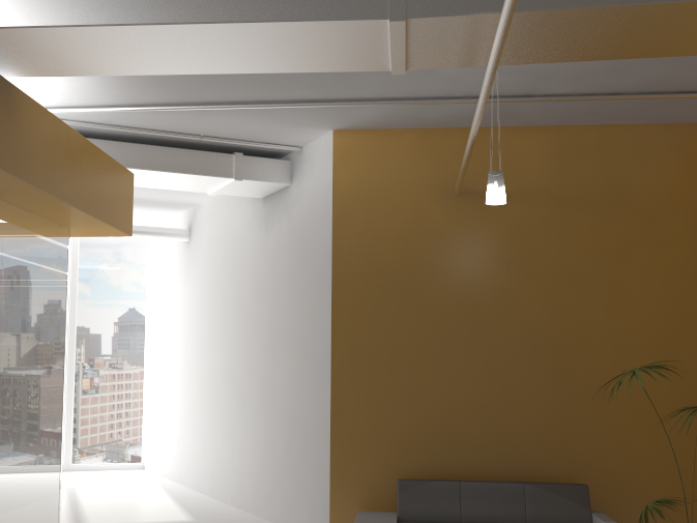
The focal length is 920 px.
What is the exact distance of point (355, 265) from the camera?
1000 centimetres

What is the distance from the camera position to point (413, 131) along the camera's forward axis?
33.3ft

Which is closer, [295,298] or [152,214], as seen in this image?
[295,298]

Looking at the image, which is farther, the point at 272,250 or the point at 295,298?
the point at 272,250

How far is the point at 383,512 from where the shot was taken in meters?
9.37

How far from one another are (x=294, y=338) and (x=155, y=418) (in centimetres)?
641

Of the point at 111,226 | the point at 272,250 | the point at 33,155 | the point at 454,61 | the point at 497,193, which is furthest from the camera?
the point at 272,250

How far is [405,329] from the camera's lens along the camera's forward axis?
9.88m

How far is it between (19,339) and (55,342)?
871 millimetres

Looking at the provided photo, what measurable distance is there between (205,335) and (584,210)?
6.36m

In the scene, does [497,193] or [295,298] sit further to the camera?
[295,298]

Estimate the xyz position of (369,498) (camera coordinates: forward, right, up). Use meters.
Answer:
(9.69, 0.22, -2.51)

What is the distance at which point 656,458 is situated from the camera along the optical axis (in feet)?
31.4

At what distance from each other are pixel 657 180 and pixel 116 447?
1095 cm

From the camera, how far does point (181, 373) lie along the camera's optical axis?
14936 mm

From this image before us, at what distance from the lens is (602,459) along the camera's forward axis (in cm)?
959

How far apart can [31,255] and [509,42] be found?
4.76 metres

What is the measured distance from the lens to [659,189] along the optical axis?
390 inches

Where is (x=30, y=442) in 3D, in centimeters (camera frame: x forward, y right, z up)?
(832, -295, -168)

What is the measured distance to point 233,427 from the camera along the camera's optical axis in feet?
41.1

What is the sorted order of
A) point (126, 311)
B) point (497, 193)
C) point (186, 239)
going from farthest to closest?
1. point (126, 311)
2. point (186, 239)
3. point (497, 193)

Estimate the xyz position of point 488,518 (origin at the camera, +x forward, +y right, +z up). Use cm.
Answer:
(910, 138, -254)

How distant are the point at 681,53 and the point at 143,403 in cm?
1274
